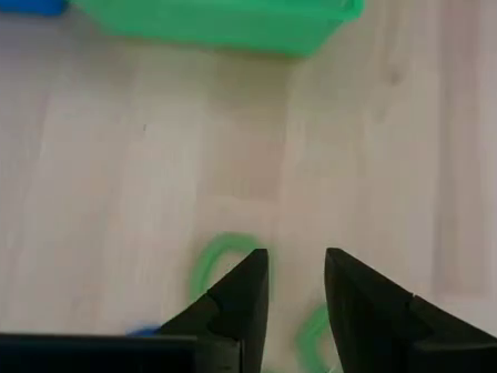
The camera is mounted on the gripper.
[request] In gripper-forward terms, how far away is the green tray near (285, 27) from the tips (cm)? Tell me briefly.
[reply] 10.0 centimetres in the pointing direction.
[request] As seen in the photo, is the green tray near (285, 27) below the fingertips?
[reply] No.
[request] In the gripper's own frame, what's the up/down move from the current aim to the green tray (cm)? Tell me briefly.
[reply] 7.7 centimetres up.
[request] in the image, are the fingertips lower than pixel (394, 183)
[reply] Yes.
